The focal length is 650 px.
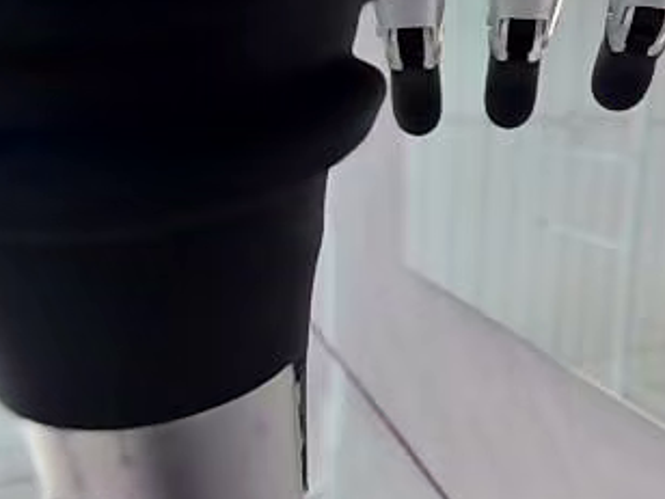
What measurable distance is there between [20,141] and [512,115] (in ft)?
0.506

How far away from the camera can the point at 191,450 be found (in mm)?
71

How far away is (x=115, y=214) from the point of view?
57 millimetres

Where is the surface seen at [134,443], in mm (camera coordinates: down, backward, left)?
(20, -71, 20)

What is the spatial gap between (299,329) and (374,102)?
2.7cm

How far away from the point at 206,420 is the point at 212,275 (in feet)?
0.055

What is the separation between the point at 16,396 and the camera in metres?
0.073

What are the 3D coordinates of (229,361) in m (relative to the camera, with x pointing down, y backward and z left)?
(0.011, -0.069, 0.010)

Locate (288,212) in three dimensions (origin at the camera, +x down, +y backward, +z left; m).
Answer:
(-0.004, -0.067, 0.004)

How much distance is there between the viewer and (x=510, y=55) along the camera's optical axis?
17.0cm

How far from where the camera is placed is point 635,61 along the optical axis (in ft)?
0.507

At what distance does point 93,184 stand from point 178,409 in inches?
1.01

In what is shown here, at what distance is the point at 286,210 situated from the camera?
2.62 inches

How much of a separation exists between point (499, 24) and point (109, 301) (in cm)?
13.6

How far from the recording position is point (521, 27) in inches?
6.34

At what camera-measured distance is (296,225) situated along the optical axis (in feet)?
0.227

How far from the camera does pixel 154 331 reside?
65 mm
